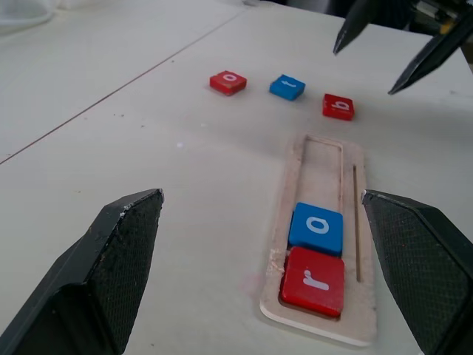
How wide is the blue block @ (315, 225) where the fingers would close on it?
3 cm.

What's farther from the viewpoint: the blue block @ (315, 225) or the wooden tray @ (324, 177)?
The wooden tray.

